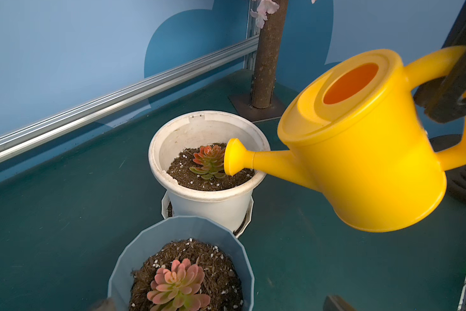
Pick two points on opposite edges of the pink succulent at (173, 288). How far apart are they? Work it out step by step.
True size ≈ 6.2 cm
Opposite edges: (154, 278), (207, 305)
Apparent size = sqrt((207 - 154)^2 + (305 - 278)^2) = 59 px
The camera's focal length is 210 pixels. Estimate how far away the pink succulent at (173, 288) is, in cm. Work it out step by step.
Distance = focal length * true size / apparent size = 210 * 6.2 / 59 = 22.1 cm
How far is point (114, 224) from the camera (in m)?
0.373
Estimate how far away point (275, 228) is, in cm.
37.8
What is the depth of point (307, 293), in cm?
31.6
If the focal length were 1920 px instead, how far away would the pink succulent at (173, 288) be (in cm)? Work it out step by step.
Distance = focal length * true size / apparent size = 1920 * 6.2 / 59 = 201.8 cm
